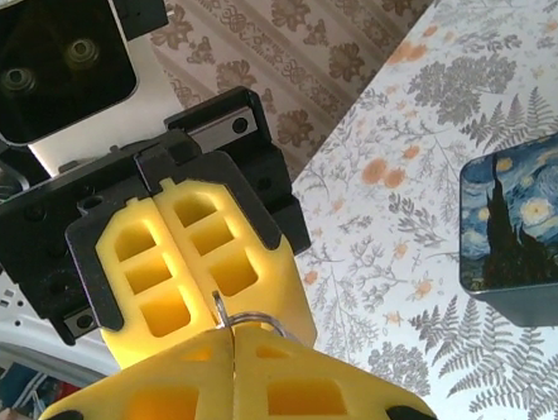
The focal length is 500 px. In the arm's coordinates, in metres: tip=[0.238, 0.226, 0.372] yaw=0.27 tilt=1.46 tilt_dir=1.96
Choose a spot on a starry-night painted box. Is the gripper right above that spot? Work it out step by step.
Starry-night painted box: at (544, 201)
Spot straight below the gripper: below the image
Error right in the image ≈ 0.054 m
Error up in the image ≈ 0.228 m
Image right, in the arm's axes = (cos(yaw), sin(yaw)) = (cos(0.27), sin(0.27)) = (0.964, 0.267)
Image up, in the arm's axes = (-sin(yaw), cos(yaw)) = (-0.267, 0.964)
Move = error right × image right + error up × image up = 0.054 × (0.964, 0.267) + 0.228 × (-0.267, 0.964) = (-0.009, 0.234) m
New position = tip + move = (0.238, 0.226) + (-0.009, 0.234) = (0.229, 0.460) m
Length of the move = √((-0.009)² + 0.234²) = 0.234 m
Lined up (within 0.02 m)? 0.234 ≥ 0.02, so no
